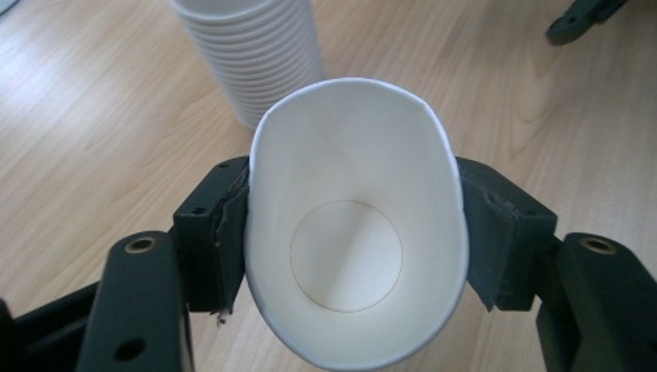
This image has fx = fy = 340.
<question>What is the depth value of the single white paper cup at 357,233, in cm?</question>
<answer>13.2 cm.</answer>
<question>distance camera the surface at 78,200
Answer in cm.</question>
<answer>24.0 cm.</answer>
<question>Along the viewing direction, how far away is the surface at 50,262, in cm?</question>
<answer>22.2 cm.</answer>
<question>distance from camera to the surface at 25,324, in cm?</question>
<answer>6.2 cm.</answer>
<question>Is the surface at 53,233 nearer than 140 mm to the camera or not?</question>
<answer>No.</answer>
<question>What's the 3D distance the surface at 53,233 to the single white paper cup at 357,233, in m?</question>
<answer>0.225 m.</answer>
